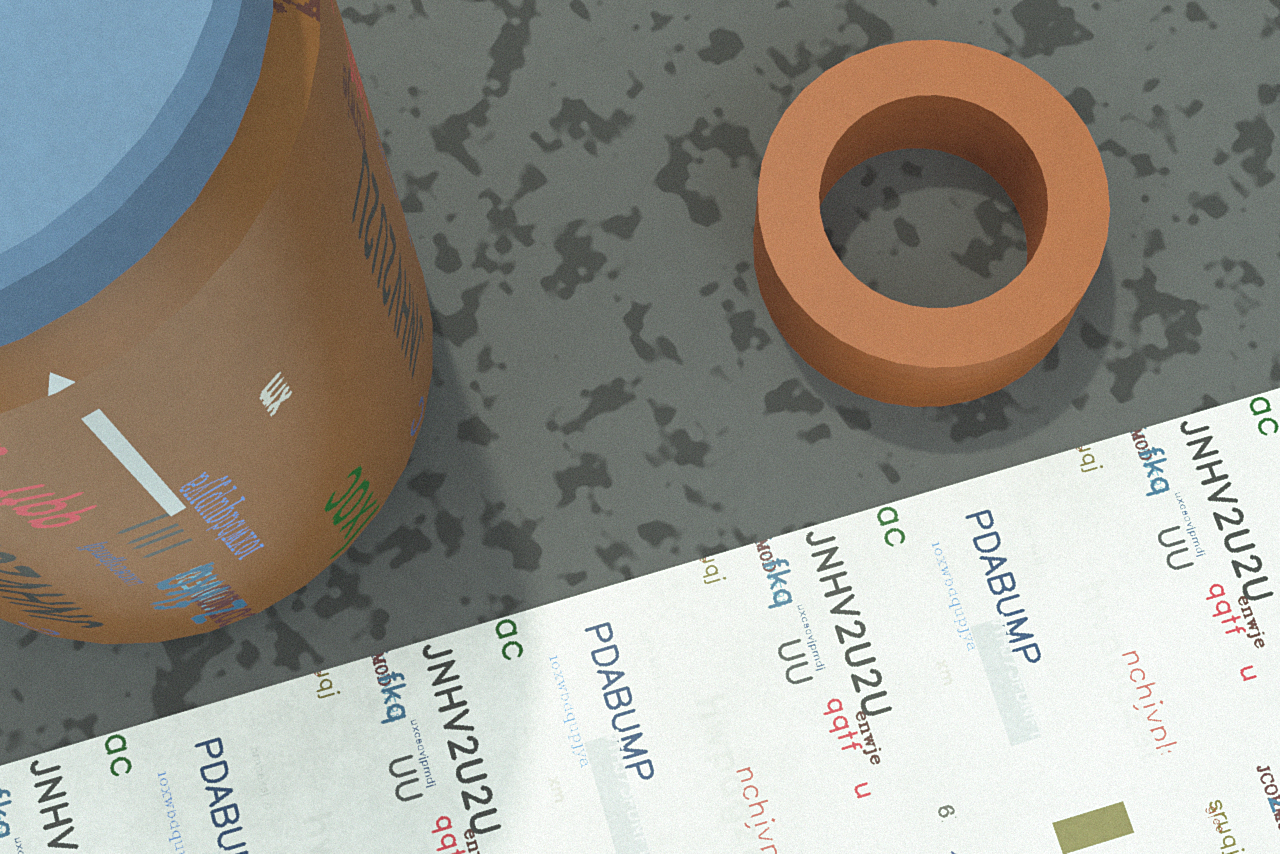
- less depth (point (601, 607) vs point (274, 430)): Point (274, 430).
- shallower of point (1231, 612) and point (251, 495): Point (251, 495).
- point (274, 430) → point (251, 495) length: 14 mm.
